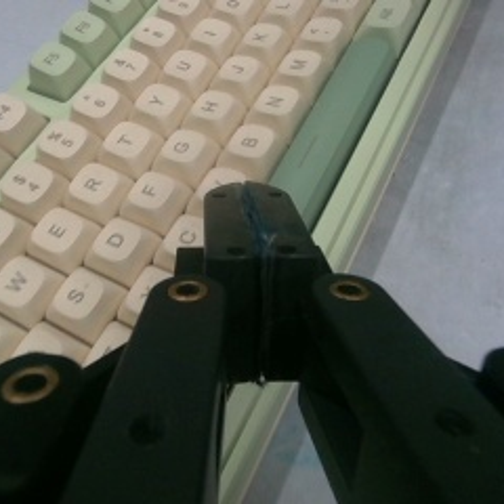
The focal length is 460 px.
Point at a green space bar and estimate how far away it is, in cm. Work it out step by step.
Position in the image: (337, 116)
Edges: (310, 114), (358, 139)
Size in pixels = sqrt((358 - 310)^2 + (139 - 114)^2) = 54 px
Actual size: about 1.7 cm
Distance = focal length * actual size / size in pixels = 460 * 1.7 / 54 = 14.5 cm
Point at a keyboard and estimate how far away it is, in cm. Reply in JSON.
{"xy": [89, 158], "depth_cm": 14.9}
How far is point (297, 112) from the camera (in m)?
0.15
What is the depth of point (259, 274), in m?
0.09
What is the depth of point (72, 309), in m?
0.12
